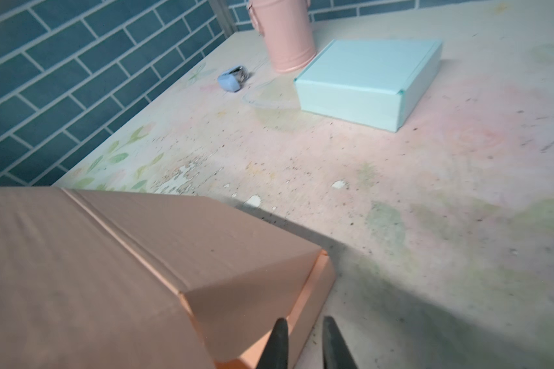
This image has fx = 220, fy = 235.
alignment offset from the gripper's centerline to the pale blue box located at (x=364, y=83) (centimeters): 7.5 to the right and 9.0 up
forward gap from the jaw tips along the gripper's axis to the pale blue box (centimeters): 21.8
